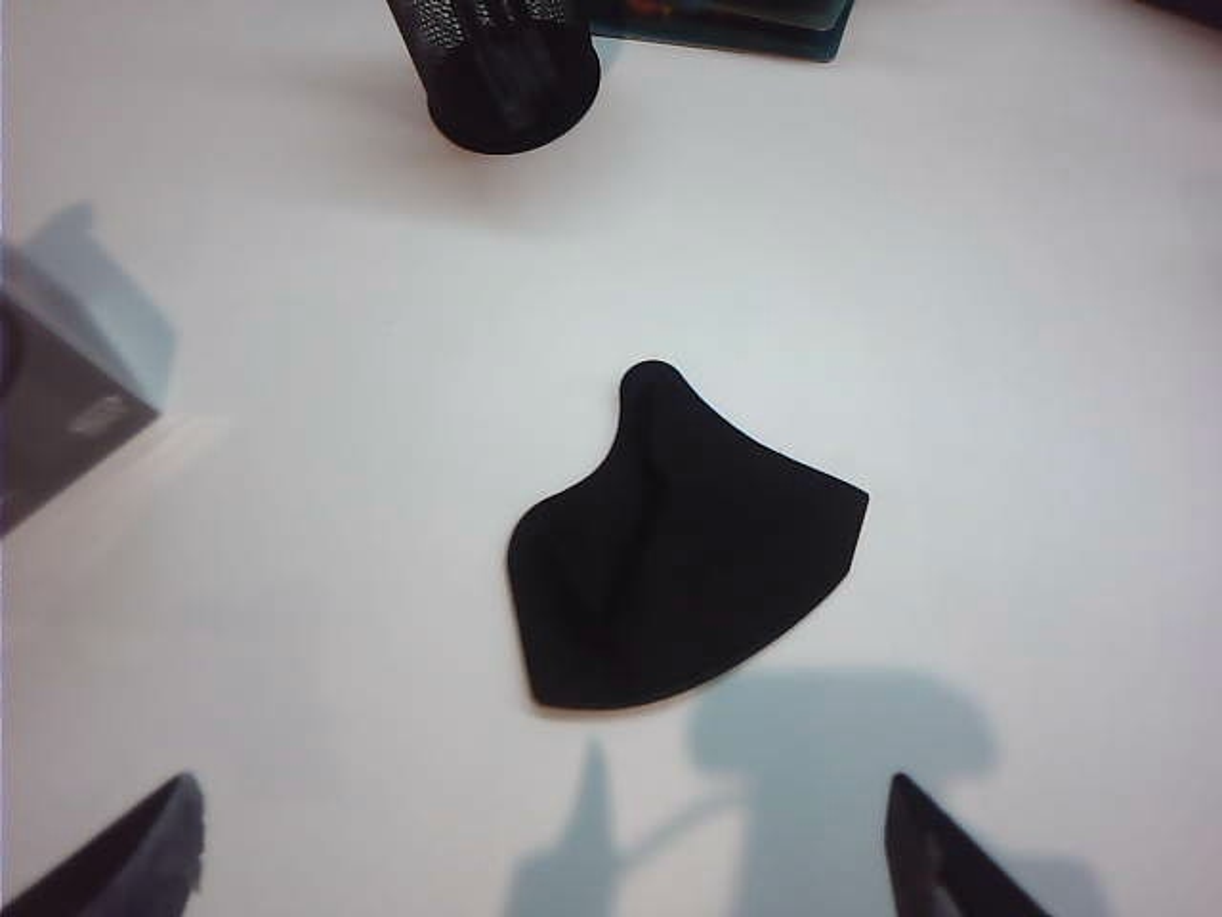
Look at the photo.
A gripper closing on the flat black fabric mask needs an opening of about 91 millimeters.
The scene depth at the flat black fabric mask is 302 millimeters.
